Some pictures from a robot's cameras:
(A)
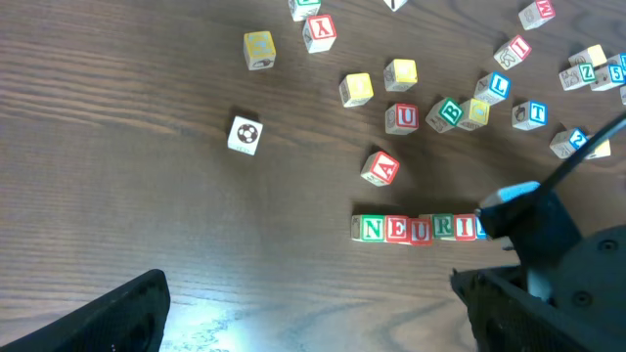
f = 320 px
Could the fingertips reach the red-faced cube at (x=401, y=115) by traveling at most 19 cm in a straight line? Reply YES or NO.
NO
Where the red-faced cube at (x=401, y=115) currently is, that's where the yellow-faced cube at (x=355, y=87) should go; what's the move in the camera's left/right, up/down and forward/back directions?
right by 5.7 cm / down by 3.2 cm / forward by 1.0 cm
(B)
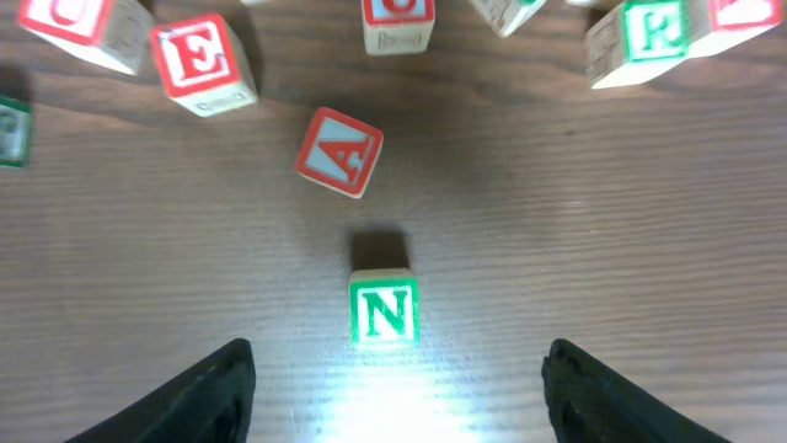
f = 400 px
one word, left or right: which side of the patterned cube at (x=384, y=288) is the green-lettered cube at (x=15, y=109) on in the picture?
left
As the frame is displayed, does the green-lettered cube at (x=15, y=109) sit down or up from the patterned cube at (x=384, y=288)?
up
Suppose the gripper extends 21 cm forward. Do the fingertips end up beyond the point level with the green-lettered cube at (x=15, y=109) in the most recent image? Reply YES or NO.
YES
